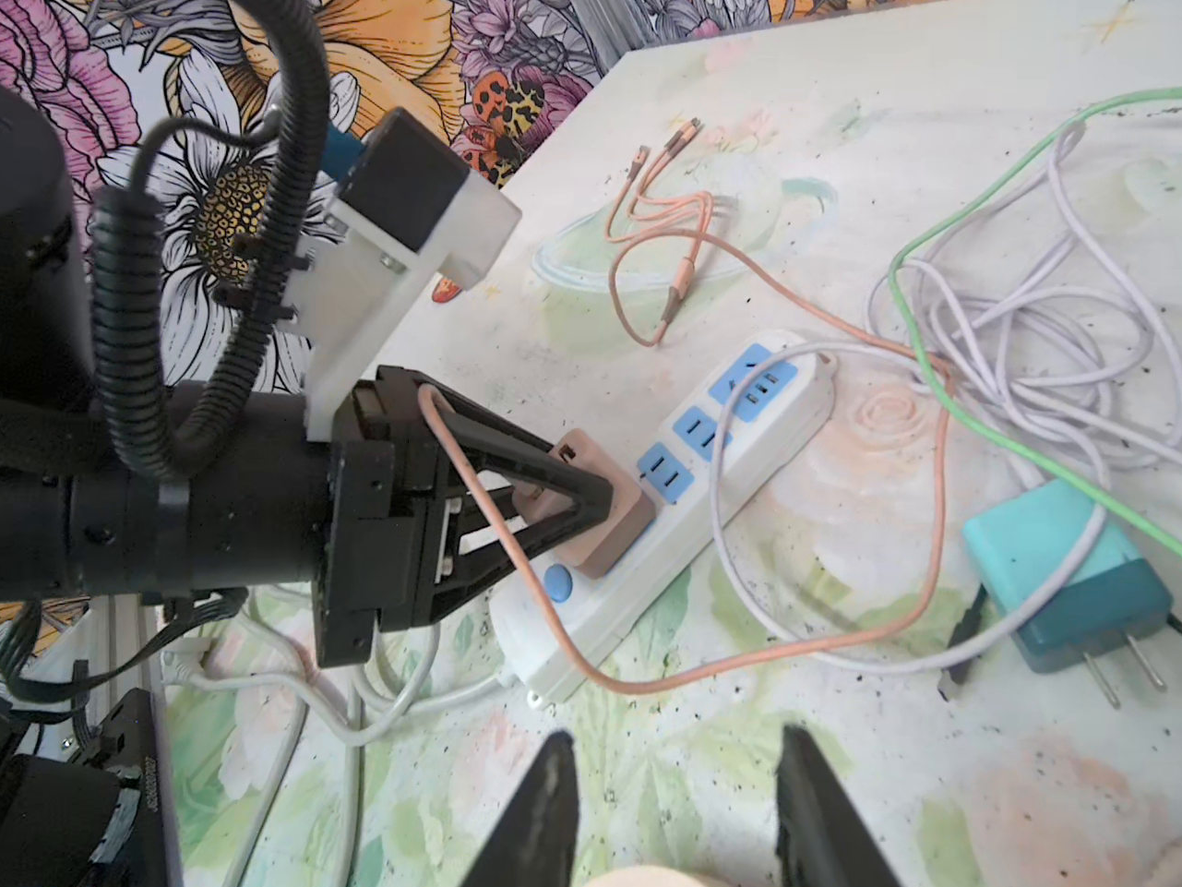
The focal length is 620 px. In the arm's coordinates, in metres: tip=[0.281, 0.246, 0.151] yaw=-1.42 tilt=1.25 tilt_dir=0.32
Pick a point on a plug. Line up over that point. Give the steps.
Plug: at (615, 536)
Going straight down, the gripper lands at: (890, 885)
Error right in the picture ~ -0.076 m
Error up in the picture ~ 0.113 m
Picture right, in the arm's axes = (cos(yaw), sin(yaw)) = (cos(-1.42), sin(-1.42)) = (0.150, -0.989)
Picture up, in the arm's axes = (-sin(yaw), cos(yaw)) = (0.989, 0.150)
Move = error right * picture right + error up * picture up = -0.076 * (0.150, -0.989) + 0.113 * (0.989, 0.150) = (0.100, 0.092) m
Target = tip + move = (0.281, 0.246) + (0.100, 0.092) = (0.381, 0.338) m
Distance to move = sqrt(0.100**2 + 0.092**2) = 0.136 m
Lined up before the move (within 0.02 m)? 0.136 >= 0.02, so no
